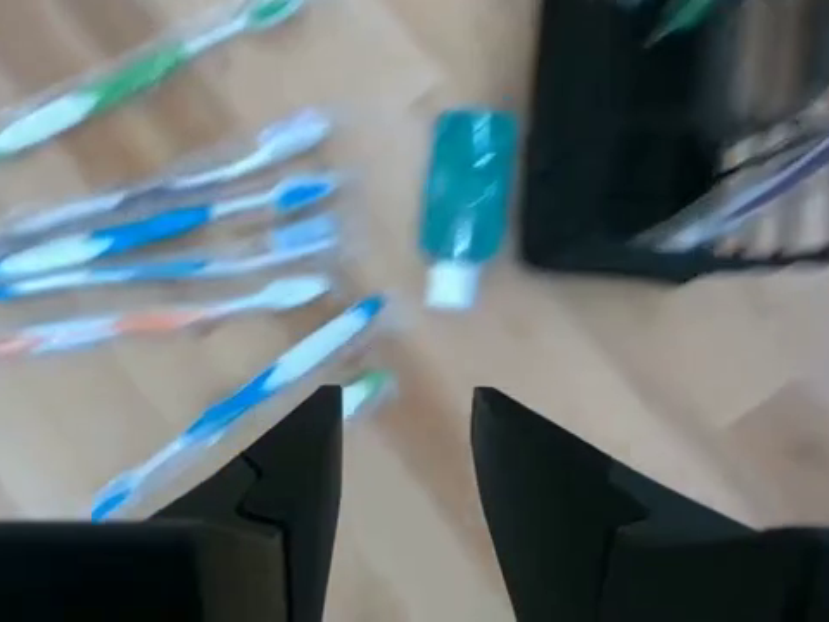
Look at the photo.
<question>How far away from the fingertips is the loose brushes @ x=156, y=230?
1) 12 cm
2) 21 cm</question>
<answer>2) 21 cm</answer>
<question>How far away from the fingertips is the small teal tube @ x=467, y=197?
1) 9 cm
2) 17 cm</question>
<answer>2) 17 cm</answer>
